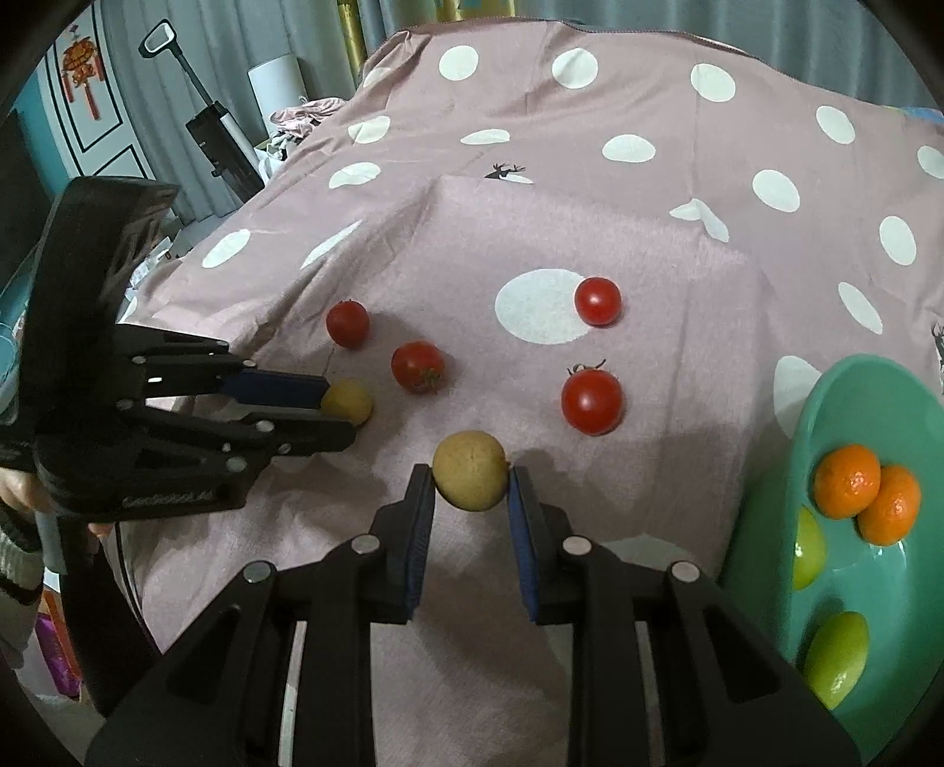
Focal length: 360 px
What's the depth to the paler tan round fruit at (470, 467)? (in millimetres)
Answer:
109 mm
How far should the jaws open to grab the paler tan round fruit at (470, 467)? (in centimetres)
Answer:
2.4 cm
